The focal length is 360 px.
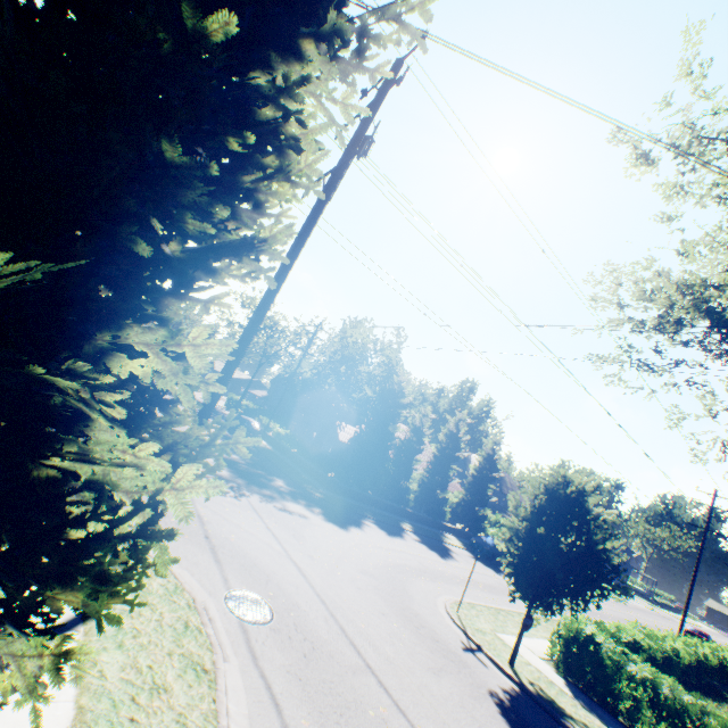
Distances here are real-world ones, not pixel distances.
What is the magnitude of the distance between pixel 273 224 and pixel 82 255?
1.72 m

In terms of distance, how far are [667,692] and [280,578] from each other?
448 inches

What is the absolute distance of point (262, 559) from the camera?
1030 cm

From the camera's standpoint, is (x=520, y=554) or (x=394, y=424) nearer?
(x=520, y=554)

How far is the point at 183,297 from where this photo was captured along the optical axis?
13.4 feet

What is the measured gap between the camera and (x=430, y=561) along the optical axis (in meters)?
19.6

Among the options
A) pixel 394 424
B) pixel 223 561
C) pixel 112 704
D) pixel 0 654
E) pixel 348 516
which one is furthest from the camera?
pixel 394 424

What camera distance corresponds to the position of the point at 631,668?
1098 centimetres

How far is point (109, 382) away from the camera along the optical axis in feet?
10.7

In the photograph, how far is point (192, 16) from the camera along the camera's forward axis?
2.33 meters

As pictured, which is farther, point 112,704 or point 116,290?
point 112,704

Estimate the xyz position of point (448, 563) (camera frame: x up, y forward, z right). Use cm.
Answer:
(-1159, 2112, 492)

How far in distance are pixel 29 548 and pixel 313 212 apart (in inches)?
247

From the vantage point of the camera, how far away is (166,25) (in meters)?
2.45

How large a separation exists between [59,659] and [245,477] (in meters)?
17.0

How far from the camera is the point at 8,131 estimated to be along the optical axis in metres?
2.32

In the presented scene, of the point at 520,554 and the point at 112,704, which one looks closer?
the point at 112,704

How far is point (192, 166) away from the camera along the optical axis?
2.51 metres

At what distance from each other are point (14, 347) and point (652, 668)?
56.7 ft

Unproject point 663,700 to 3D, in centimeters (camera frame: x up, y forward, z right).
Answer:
(-941, 1019, 839)

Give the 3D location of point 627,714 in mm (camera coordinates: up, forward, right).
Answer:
(-10627, 11023, 7975)

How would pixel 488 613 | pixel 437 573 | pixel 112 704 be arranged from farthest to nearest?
pixel 437 573
pixel 488 613
pixel 112 704

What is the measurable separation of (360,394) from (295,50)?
30.9 metres
